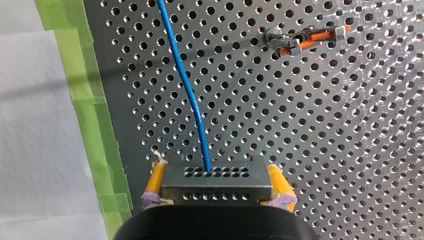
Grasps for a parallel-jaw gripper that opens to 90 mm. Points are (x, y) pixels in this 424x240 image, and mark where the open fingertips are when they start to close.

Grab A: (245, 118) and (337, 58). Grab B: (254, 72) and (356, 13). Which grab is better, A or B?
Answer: B

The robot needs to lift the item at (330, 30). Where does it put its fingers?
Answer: [[297, 16], [306, 63]]

